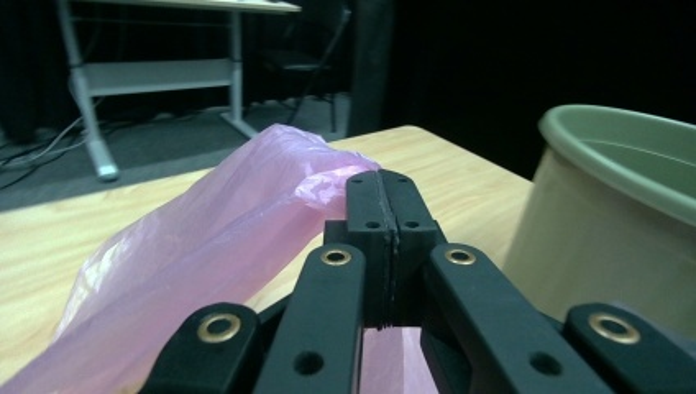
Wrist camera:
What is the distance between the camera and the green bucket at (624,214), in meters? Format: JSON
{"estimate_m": 0.199}
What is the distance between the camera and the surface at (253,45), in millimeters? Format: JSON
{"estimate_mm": 2334}
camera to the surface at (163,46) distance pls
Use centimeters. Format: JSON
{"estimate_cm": 195.1}
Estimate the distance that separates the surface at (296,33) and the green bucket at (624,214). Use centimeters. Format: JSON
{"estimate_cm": 259.0}
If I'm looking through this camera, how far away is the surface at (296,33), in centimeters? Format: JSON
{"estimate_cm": 246.3}
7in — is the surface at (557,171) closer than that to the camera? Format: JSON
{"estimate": false}
